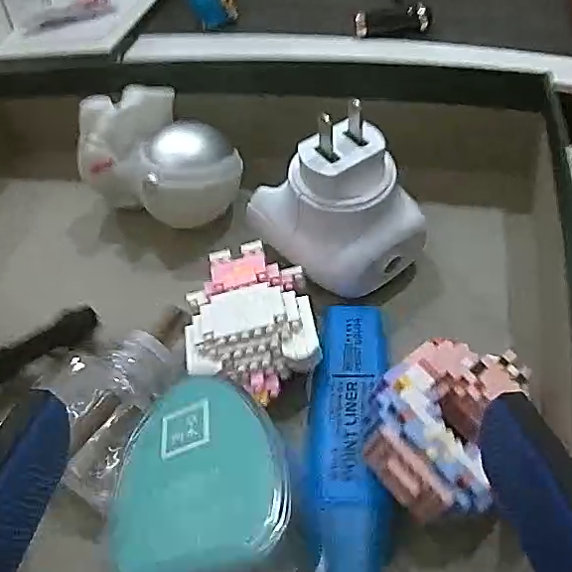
After turning the image a quarter turn counterclockwise, would the white plug adapter sit above or below the white-and-silver astronaut toy? above
If a scanner moves across this frame left to right, which of the white-and-silver astronaut toy or the white plug adapter gets scanned earlier? the white-and-silver astronaut toy
Which way, left or right, is the wrong direction to pan the camera to centre the dark-rimmed tray seen at [567, 254]? left
